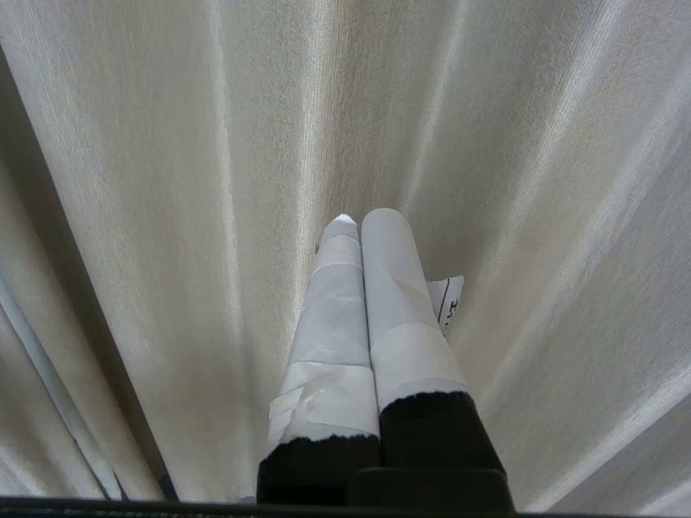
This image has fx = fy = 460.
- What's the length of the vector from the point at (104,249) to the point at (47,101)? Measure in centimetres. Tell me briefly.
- The point at (104,249) and the point at (47,101) sit about 19.9cm from each other.
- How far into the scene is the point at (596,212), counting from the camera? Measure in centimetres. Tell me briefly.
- The point at (596,212) has a depth from the camera of 55.8cm.
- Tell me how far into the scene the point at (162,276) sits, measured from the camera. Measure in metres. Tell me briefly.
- In camera coordinates, the point at (162,276) has a depth of 0.633m.
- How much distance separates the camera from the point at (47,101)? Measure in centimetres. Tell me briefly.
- In this image, the depth of the point at (47,101) is roughly 44.4cm.
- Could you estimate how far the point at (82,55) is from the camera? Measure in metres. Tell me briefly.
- In camera coordinates, the point at (82,55) has a depth of 0.424m.
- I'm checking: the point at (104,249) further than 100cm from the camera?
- nope
